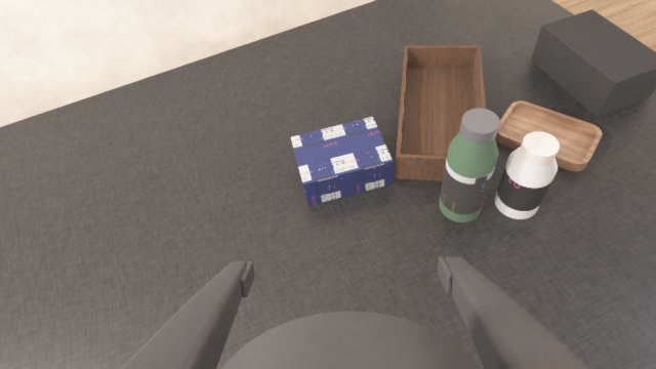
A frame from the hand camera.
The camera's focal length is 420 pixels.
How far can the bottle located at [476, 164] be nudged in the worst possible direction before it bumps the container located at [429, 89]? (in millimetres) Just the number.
10
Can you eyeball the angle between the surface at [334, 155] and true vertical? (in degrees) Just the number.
90
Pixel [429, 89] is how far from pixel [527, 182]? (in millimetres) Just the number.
217
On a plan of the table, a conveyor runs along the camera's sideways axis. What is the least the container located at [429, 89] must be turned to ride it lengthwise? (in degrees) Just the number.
81
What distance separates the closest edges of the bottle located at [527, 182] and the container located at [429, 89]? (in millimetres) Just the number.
17
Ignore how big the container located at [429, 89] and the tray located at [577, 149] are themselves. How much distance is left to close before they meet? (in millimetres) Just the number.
16
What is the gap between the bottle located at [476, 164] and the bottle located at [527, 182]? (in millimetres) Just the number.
15
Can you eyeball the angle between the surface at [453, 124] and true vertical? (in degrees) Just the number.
90
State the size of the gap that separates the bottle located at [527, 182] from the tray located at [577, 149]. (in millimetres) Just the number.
48
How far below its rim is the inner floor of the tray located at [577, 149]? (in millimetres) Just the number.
8
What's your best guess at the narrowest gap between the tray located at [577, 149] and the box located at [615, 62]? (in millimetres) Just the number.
27
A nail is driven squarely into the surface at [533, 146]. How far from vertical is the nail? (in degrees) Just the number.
1
